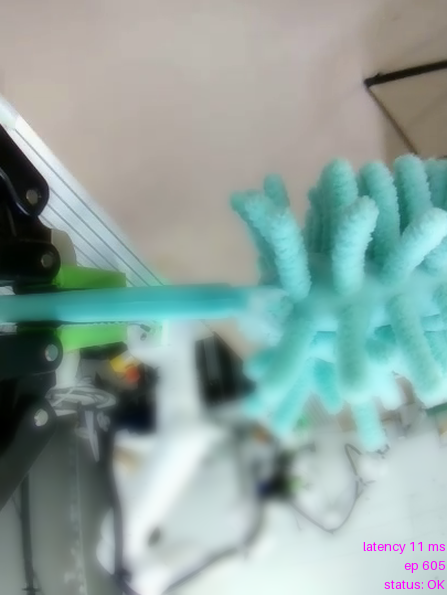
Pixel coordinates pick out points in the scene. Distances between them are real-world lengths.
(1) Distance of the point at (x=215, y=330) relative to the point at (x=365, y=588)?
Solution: approx. 317 cm
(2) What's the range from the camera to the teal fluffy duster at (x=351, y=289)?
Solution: approx. 11 cm
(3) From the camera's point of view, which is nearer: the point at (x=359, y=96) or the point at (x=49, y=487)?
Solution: the point at (x=359, y=96)
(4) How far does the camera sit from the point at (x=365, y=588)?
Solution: approx. 258 cm
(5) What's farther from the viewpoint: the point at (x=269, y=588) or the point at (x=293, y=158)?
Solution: the point at (x=269, y=588)
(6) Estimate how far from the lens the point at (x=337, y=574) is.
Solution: approx. 274 cm
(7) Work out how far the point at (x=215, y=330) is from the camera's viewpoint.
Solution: approx. 88 cm
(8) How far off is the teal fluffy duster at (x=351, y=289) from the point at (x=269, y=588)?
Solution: approx. 379 cm
